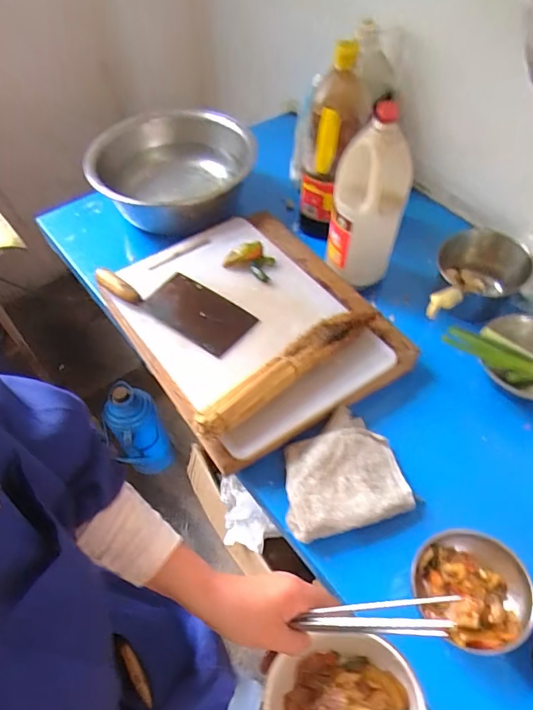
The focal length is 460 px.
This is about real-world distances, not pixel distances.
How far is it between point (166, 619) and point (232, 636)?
21.0cm

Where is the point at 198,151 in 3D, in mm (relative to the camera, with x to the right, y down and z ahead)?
(-156, -445, 1150)

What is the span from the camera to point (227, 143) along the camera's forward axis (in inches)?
43.39

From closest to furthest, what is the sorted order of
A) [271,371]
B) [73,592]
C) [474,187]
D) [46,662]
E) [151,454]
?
[46,662] → [73,592] → [271,371] → [474,187] → [151,454]

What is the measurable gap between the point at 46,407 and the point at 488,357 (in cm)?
63.3

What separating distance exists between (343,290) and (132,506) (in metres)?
0.56

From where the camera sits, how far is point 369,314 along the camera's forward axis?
0.77 metres

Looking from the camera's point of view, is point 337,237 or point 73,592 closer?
point 73,592

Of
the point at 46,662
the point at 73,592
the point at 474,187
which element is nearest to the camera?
the point at 46,662

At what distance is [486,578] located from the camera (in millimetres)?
532

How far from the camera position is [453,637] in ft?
1.59

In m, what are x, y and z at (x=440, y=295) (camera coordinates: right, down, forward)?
(0.247, -0.076, 0.690)

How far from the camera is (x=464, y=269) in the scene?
35.50 inches

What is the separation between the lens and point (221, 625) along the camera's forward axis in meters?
0.38

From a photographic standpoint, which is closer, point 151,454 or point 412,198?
point 412,198

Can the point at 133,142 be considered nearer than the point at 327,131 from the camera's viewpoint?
No

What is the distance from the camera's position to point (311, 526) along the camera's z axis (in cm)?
58.5

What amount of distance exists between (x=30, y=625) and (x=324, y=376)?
0.54 m

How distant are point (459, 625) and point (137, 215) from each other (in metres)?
0.92

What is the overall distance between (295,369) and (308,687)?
1.352ft

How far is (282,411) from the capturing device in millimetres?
663

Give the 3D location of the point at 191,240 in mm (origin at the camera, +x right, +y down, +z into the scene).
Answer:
(-145, -206, 929)

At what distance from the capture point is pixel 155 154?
1098mm
